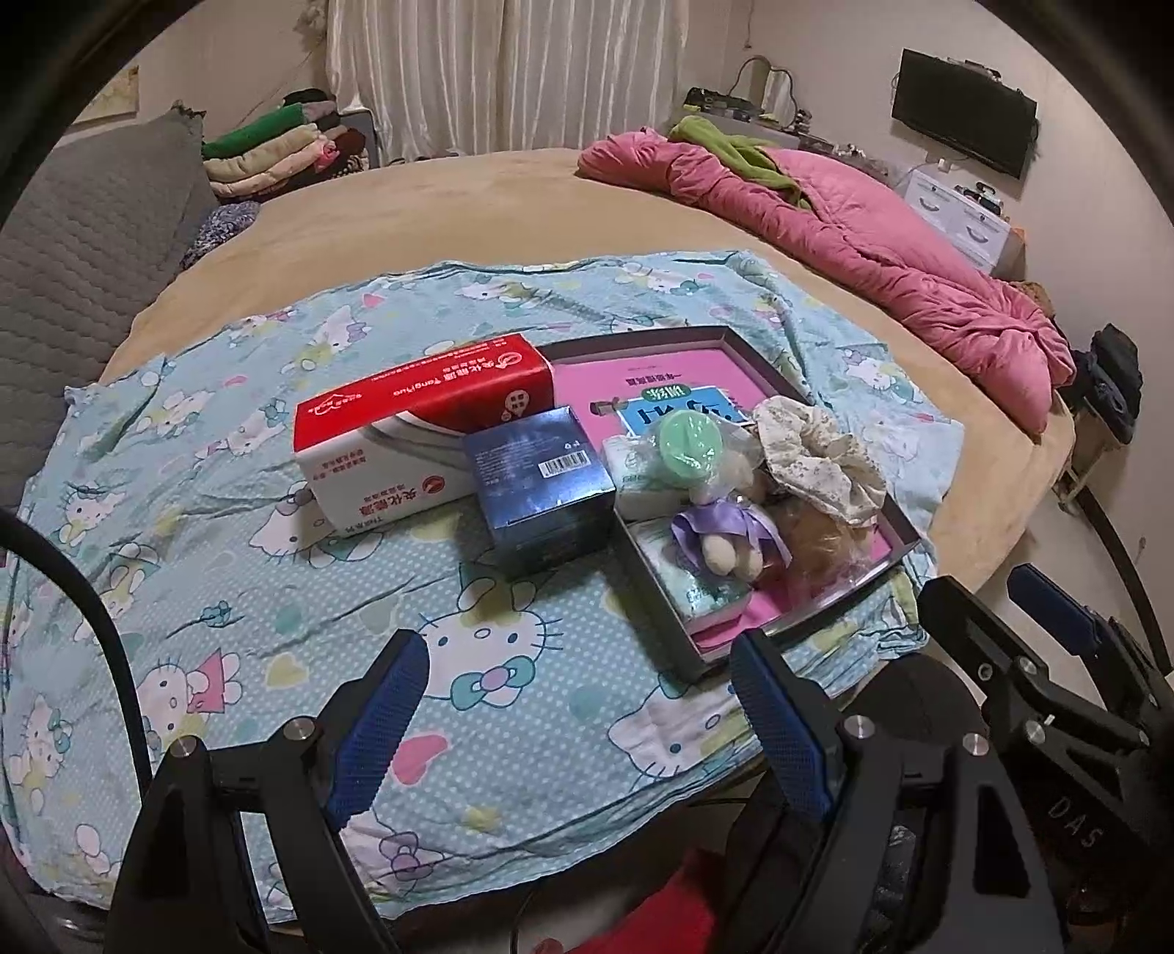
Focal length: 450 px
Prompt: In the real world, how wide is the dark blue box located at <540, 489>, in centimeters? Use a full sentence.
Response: To grasp the dark blue box located at <540, 489>, the gripper must open about 7 centimeters.

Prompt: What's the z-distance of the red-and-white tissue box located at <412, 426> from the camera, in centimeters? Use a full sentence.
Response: Relative to the camera, the red-and-white tissue box located at <412, 426> sits at a depth of 26 centimeters.

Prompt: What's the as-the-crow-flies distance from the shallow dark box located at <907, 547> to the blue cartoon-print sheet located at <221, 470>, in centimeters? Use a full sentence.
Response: The distance of the shallow dark box located at <907, 547> from the blue cartoon-print sheet located at <221, 470> is about 59 centimeters.

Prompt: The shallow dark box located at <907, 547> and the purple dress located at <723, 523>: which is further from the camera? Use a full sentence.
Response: Ranking the shallow dark box located at <907, 547> and the purple dress located at <723, 523> by depth, the farther comes out as the shallow dark box.

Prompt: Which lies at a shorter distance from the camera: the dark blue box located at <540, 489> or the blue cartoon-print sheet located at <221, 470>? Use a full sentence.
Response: Comparing the dark blue box located at <540, 489> and the blue cartoon-print sheet located at <221, 470>, the smaller distance from the camera belongs to the dark blue box.

